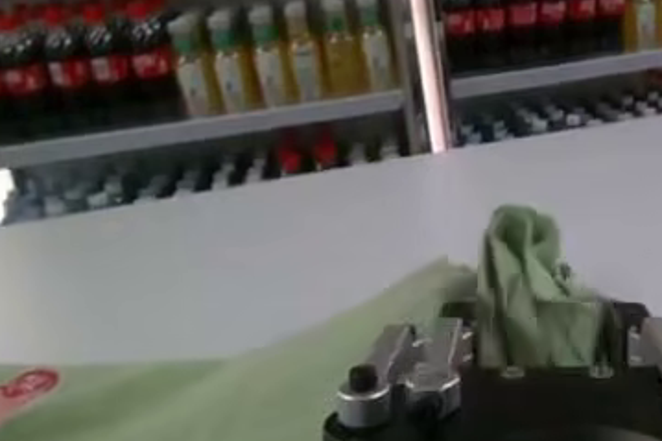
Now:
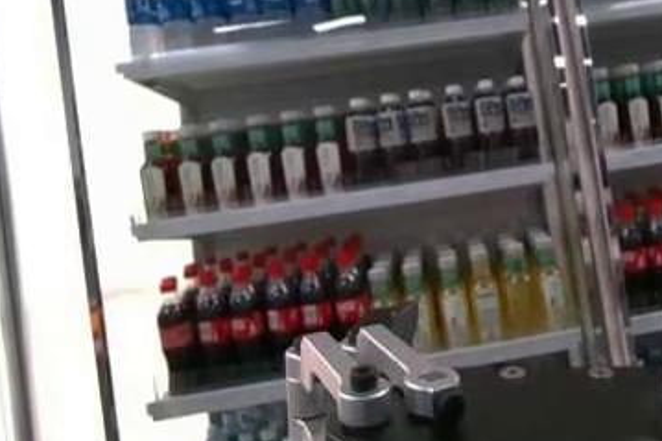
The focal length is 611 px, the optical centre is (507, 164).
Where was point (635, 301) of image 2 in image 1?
[459, 64]
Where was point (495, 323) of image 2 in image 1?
[314, 83]
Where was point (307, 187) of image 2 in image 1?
out of view
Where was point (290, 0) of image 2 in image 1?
out of view
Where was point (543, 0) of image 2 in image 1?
out of view
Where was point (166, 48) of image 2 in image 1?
out of view
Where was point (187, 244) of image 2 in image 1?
out of view
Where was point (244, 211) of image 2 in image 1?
out of view
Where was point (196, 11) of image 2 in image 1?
out of view
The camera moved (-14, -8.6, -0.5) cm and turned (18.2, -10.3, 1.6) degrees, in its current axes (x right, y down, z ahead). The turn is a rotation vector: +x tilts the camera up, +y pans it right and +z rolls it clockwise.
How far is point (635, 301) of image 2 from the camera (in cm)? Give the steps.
Same point in image 1: (459, 64)
Lens distortion: small
Without the rotation = (459, 64) rotated by (-18.2, 10.3, -1.6) degrees = (570, 260)
Parallax in x = 570 - 635 = -65 px
Pixels from centre = 570 - 507 = 63 px
Depth = (focal length * move right - pixels from centre * move ahead) / parallax = (611 * (-14) - 63 * (-0.5)) / (-65) = (-8554 - (-31.5)) / (-65) = -8522.5 / (-65) = 131.1 cm
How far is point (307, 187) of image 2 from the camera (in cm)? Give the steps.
Same point in image 1: out of view, so can't triangulate
Depth by eye ≈ 129.8 cm
